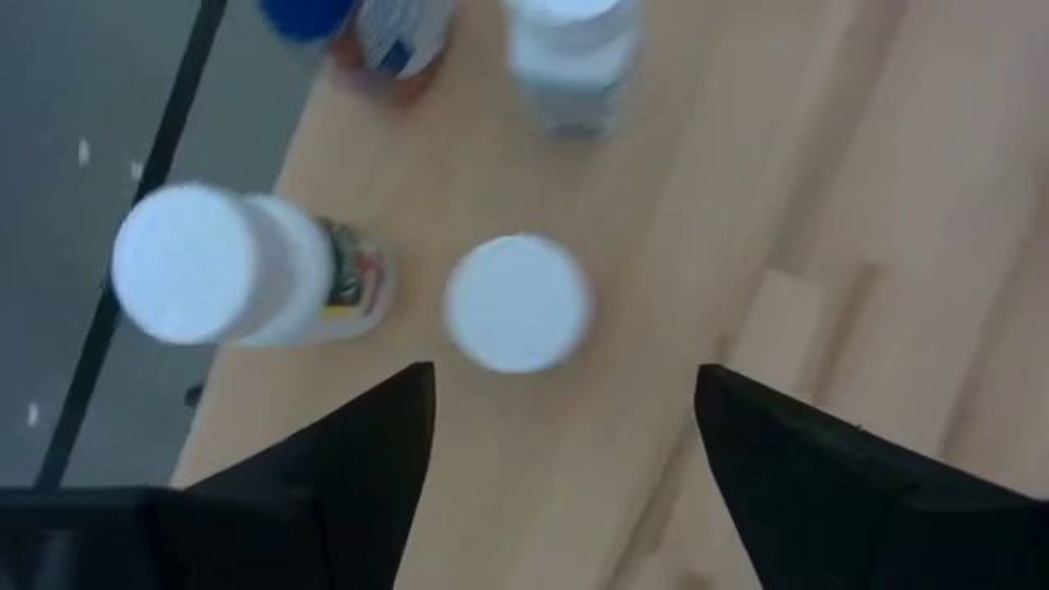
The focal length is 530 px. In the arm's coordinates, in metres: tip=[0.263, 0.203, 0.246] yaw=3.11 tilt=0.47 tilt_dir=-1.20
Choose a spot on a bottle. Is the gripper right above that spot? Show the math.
Bottle: pixel (520, 304)
Where the gripper would land: (606, 368)
Offset right in the picture ≈ -0.019 m
Offset up in the picture ≈ 0.021 m
Picture right, in the arm's axes = (cos(yaw), sin(yaw)) = (cos(3.11), sin(3.11)) = (-1.000, 0.032)
Picture up, in the arm's axes = (-sin(yaw), cos(yaw)) = (-0.032, -1.000)
Move = offset right × picture right + offset up × picture up = -0.019 × (-1.000, 0.032) + 0.021 × (-0.032, -1.000) = (0.018, -0.022) m
Goal = tip + move = (0.263, 0.203) + (0.018, -0.022) = (0.281, 0.181) m
Length of the move = √(0.018² + (-0.022)²) = 0.028 m
Lined up (within 0.02 m)? 0.028 ≥ 0.02, so no
